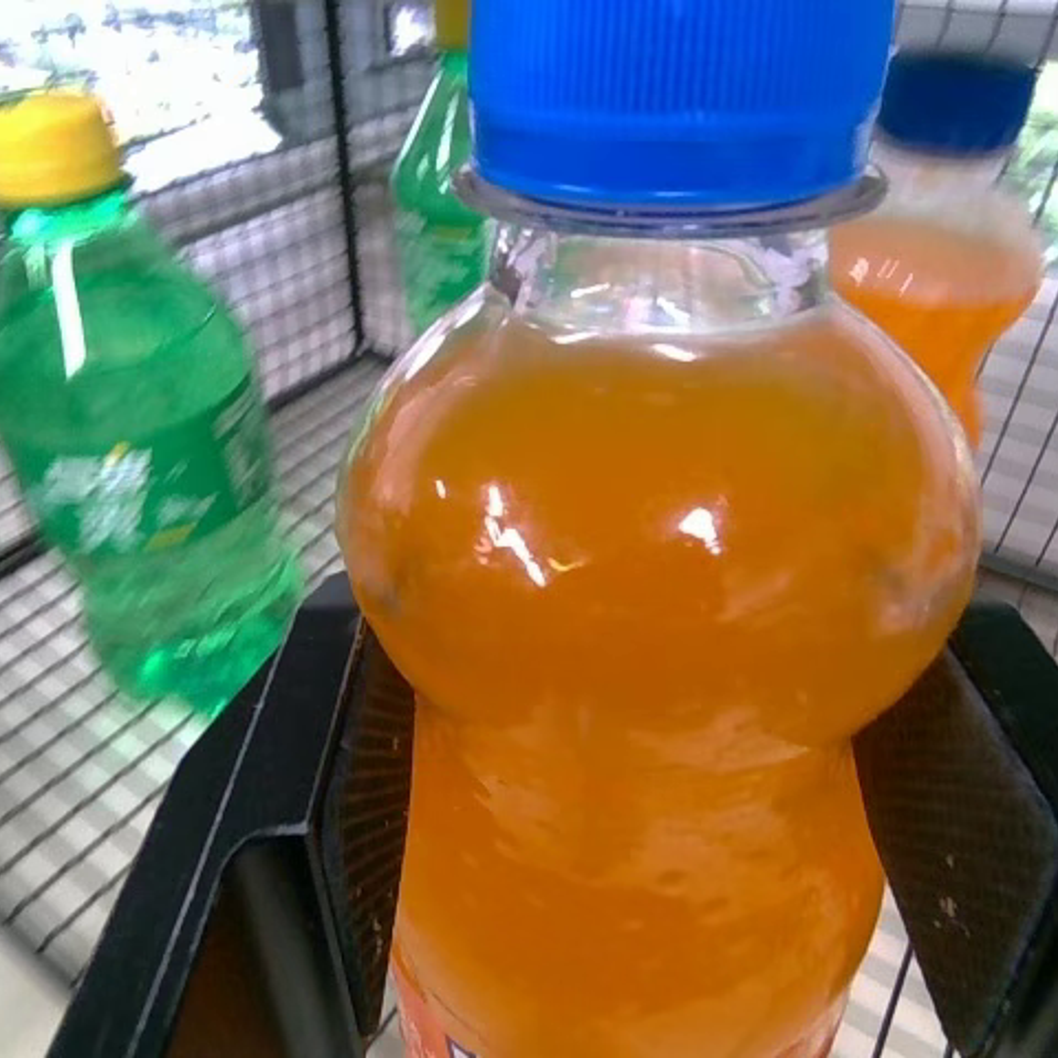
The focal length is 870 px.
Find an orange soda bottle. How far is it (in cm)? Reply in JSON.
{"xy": [657, 512], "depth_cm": 6.1}
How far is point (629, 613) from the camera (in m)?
0.061
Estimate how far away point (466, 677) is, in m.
0.067
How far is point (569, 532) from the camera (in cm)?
6.2
